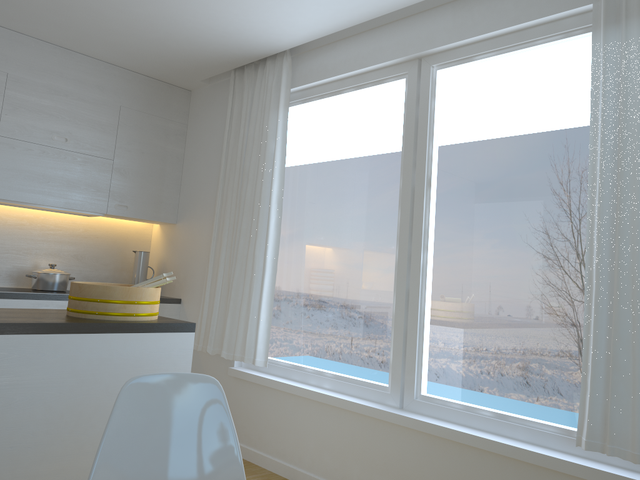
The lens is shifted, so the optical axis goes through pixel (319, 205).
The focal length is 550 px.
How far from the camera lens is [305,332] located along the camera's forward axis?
3.49m

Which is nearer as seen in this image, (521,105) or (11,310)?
(11,310)

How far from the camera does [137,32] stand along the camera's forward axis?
365 centimetres

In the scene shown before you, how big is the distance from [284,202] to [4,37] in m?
2.19

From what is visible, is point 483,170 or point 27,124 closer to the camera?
point 483,170

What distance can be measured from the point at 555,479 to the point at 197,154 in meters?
3.38

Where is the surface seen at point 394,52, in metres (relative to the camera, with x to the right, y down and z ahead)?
(0.43, -0.88, 3.20)

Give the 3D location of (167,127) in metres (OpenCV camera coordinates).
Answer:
(-1.26, -0.65, 4.58)

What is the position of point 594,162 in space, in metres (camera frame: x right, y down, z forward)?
(1.14, -0.18, 2.30)

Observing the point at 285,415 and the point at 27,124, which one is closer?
the point at 285,415

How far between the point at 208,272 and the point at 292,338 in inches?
34.1

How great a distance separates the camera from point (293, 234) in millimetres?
3710

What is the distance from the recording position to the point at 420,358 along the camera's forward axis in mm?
2857

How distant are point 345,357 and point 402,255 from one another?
2.35 ft

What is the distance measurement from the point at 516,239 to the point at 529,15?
1.07m

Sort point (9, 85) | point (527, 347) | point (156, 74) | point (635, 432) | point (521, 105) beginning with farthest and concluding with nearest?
point (156, 74) > point (9, 85) > point (521, 105) > point (527, 347) > point (635, 432)

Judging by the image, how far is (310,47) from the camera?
12.2 ft

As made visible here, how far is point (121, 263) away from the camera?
4654mm

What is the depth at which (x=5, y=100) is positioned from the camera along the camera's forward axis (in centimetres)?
372

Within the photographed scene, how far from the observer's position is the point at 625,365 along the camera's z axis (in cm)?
203

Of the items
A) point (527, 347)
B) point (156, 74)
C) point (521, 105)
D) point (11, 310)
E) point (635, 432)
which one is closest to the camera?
point (635, 432)

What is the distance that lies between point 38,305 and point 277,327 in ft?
5.15

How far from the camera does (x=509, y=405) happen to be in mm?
2514
